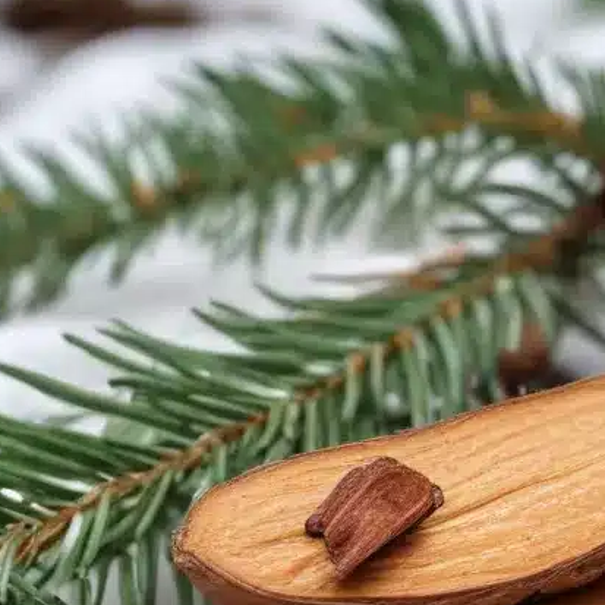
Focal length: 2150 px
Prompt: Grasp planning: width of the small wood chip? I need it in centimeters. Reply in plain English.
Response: Looks like 0.9cm.

